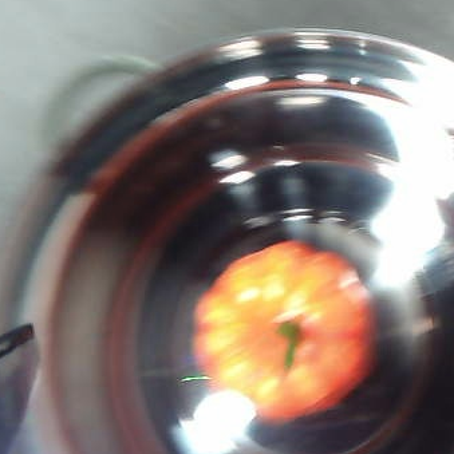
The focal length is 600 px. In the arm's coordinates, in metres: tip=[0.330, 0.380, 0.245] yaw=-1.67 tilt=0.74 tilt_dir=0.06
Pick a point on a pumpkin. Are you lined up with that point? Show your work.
Pumpkin: pixel (284, 331)
Where the gripper would land if lowered straight down: (291, 392)
Offset right in the picture: about -0.002 m
Offset up in the picture: about 0.023 m
Picture right, in the arm's axes = (cos(yaw), sin(yaw)) = (cos(-1.67), sin(-1.67)) = (-0.099, -0.995)
Picture up, in the arm's axes = (-sin(yaw), cos(yaw)) = (0.995, -0.099)
Move = offset right * picture right + offset up * picture up = -0.002 * (-0.099, -0.995) + 0.023 * (0.995, -0.099) = (0.023, 0.000) m
New position = tip + move = (0.330, 0.380) + (0.023, 0.000) = (0.353, 0.380) m
Distance to move = sqrt(0.023^2 + 0.000^2) = 0.023 m
Lined up (within 0.02 m)? 0.023 >= 0.02, so no
